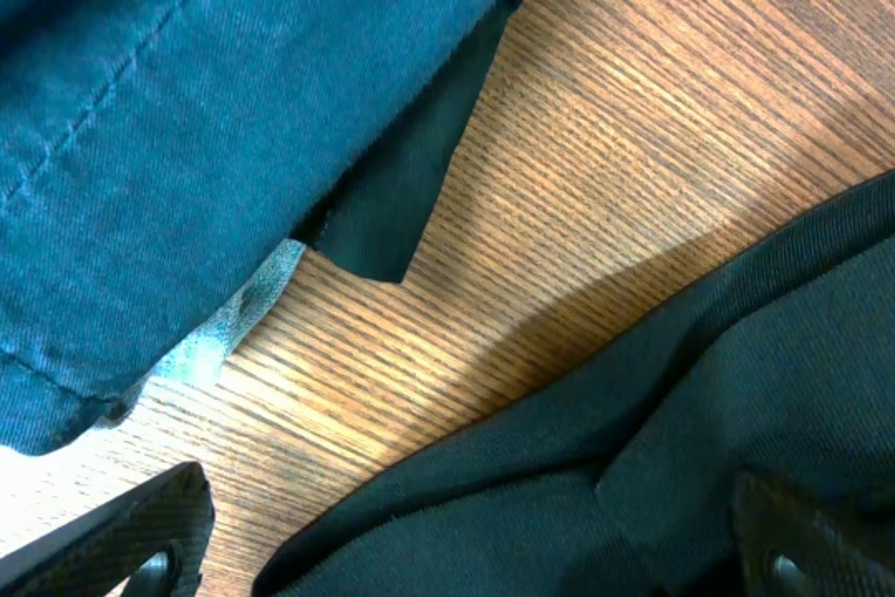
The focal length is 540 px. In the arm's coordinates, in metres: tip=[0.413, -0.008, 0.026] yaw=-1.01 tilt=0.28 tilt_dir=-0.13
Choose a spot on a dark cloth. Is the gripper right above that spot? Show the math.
Dark cloth: at (811, 372)
Spot straight below the gripper: (444, 402)
Offset right in the picture: about 0.086 m
Offset up in the picture: about 0.009 m
Picture right, in the arm's axes = (cos(yaw), sin(yaw)) = (cos(-1.01), sin(-1.01)) = (0.532, -0.847)
Picture up, in the arm's axes = (-sin(yaw), cos(yaw)) = (0.847, 0.532)
Move = offset right * picture right + offset up * picture up = 0.086 * (0.532, -0.847) + 0.009 * (0.847, 0.532) = (0.053, -0.068) m
Target = tip + move = (0.413, -0.008) + (0.053, -0.068) = (0.466, -0.076) m
Length of the move = sqrt(0.053^2 + (-0.068)^2) = 0.086 m
Lined up (within 0.02 m)? 0.086 >= 0.02, so no
